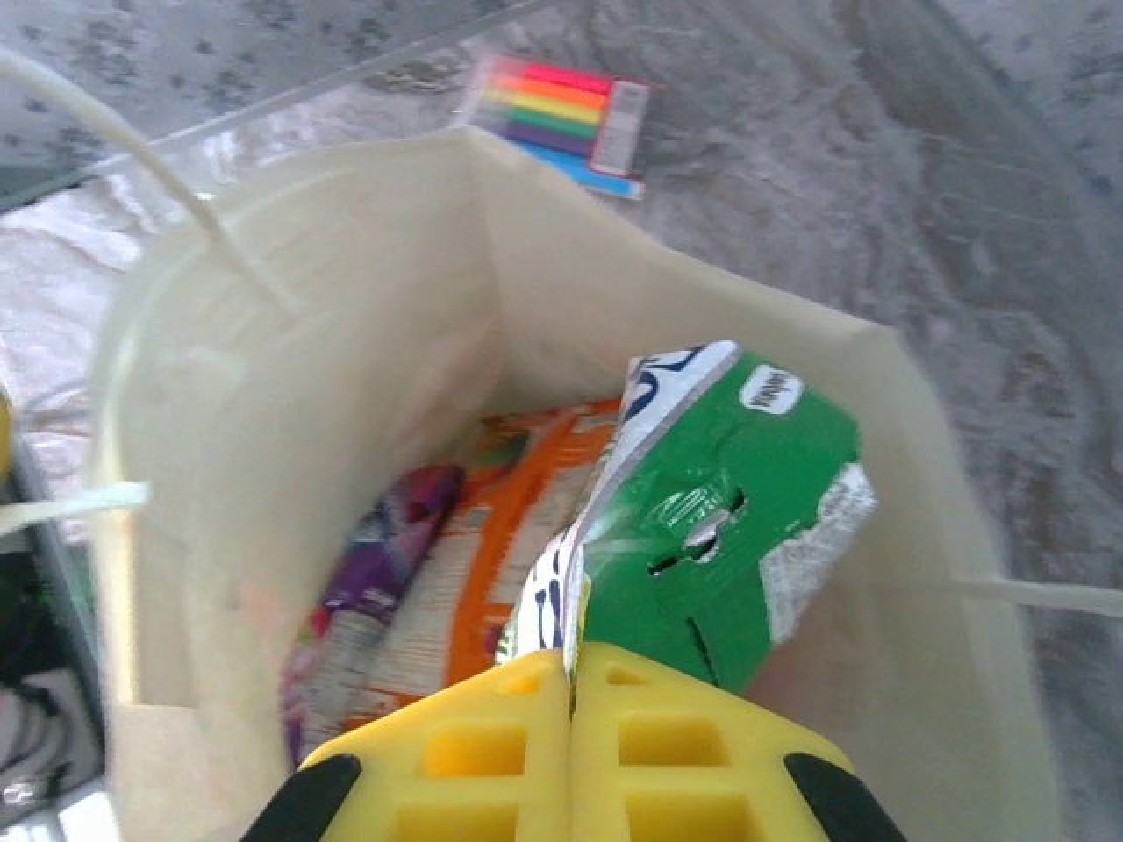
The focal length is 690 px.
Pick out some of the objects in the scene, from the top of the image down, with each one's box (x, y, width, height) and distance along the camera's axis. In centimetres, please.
- white tote bag: [88, 130, 972, 712], 21.3 cm
- orange snack package: [347, 400, 272, 328], 27.3 cm
- purple snack package: [281, 467, 182, 298], 25.7 cm

